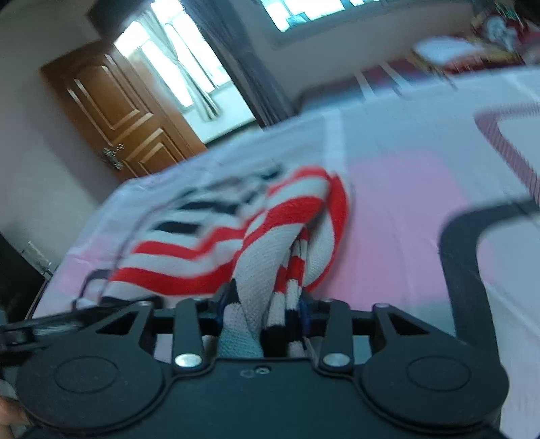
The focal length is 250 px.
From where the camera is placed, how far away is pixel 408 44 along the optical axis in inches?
43.95

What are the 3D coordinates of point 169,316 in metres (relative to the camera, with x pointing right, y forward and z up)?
(-0.036, 0.086, -0.033)

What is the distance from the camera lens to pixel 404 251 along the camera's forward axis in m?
0.162

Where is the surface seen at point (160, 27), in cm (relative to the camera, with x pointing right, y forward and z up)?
(-144.8, 238.0, 277.7)

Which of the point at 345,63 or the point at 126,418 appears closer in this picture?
the point at 126,418

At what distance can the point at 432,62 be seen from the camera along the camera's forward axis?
2.608ft

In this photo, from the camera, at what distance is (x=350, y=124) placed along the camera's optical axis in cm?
32.1

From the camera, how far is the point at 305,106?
4.428ft

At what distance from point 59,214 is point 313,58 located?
2.007 m

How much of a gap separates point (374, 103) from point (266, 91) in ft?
4.727

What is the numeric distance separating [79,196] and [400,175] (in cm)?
186.7

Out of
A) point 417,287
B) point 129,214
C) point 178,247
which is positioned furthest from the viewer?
point 129,214

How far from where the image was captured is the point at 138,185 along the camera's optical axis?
643 millimetres

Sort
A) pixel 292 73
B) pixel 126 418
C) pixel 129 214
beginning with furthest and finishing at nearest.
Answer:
pixel 292 73
pixel 129 214
pixel 126 418

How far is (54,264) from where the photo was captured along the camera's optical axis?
1.124 m

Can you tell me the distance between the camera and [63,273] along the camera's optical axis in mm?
494

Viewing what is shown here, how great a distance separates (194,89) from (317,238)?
3630 millimetres

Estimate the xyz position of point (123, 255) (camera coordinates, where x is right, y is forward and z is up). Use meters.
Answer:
(-0.261, 0.407, -0.047)

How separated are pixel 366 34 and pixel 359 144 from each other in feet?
5.178

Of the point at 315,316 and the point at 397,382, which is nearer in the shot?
the point at 397,382

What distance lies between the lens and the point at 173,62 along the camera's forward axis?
2.765 m

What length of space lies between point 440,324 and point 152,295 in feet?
0.729

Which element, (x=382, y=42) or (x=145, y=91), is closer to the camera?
(x=382, y=42)
